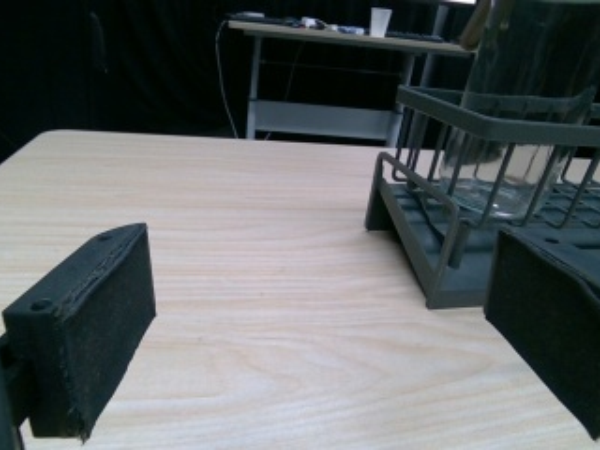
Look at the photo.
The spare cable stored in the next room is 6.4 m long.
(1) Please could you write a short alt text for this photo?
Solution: A robot gripper's view of a pale wooden table with a clear glass container in a dark rack.
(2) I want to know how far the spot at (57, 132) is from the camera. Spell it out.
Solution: four hundred twenty-eight millimetres
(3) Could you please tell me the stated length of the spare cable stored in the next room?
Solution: The spare cable is stated to be 6.4 m long.
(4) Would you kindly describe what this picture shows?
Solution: Two dark gripper fingers reach over a light wooden table, with a dark rack holding a clear glass container on the right and a cluttered desk in front of a black backdrop behind.
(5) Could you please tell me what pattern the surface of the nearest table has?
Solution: Light wood grain
